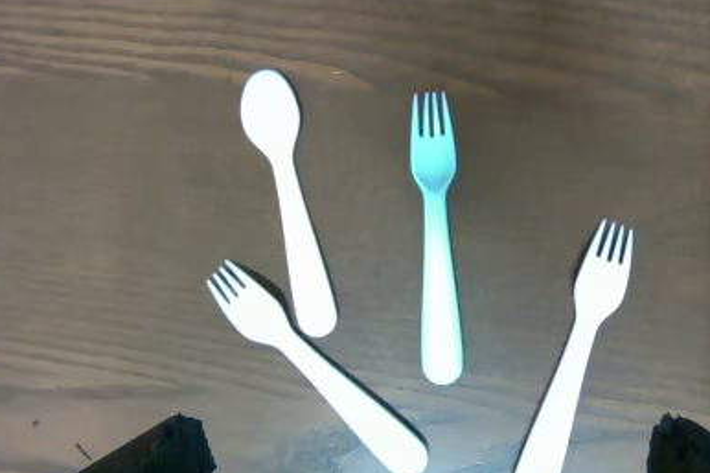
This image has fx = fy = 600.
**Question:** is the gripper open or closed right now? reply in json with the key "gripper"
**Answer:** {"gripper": "open"}

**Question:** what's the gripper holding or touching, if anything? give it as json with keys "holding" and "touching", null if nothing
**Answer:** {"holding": null, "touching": null}

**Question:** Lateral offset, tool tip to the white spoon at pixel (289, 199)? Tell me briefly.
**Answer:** I'd say 0.077 m left.

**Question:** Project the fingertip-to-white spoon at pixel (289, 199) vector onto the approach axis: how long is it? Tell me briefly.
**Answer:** About 0.250 m, forward only.

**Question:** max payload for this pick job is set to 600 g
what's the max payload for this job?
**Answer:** the max payload is 600 g.

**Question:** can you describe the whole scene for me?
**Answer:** four utensils are spread out on a brown wood-grain surface: a white spoon, two white forks and a teal fork. two dark gripper tips show at the bottom left and bottom right edges.

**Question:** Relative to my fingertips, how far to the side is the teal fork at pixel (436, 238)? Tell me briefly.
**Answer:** 0.008 m right, more or less.

